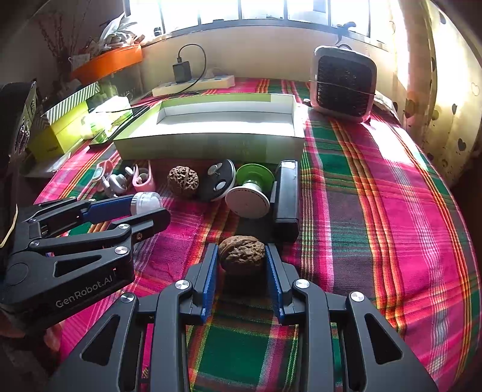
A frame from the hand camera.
> If this camera image were flipped horizontally once, which side of the pink clip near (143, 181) would the wrinkled brown walnut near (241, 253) be on: left or right?
left
> Tap the pink clip on its left side, camera view. Does the pink clip end up closer or farther, relative to the wrinkled brown walnut?
closer
> Suppose a radar at the camera lens pinged once. Would the echo off the wrinkled brown walnut arrive after the echo off the pink clip?
no
> Viewed upside down, would the wrinkled brown walnut look lower in the photo than the pink clip?
no
